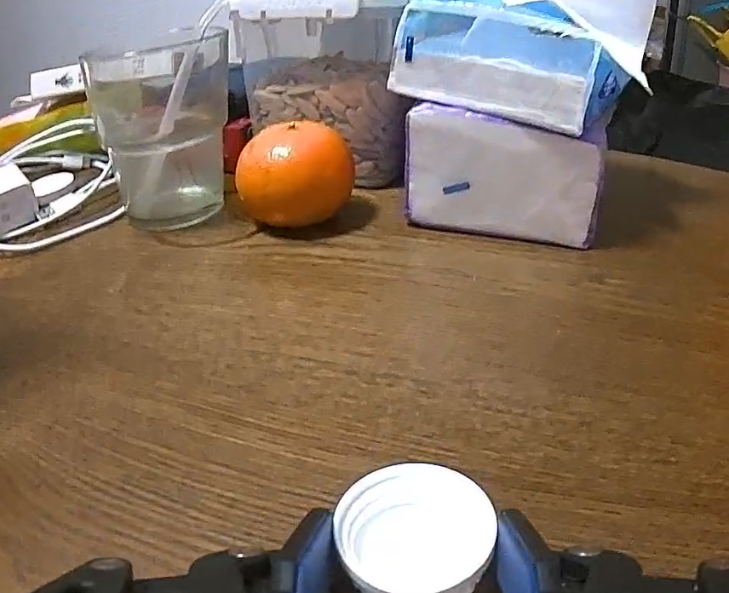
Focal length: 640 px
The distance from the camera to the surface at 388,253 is 31.7 centimeters.
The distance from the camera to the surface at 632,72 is 29.8 centimeters.
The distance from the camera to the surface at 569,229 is 31.4 centimeters.
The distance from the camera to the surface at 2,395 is 23.6 centimeters.
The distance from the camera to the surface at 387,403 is 22.3 centimeters.
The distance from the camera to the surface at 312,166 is 32.2 centimeters.
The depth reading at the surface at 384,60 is 34.2 centimeters.
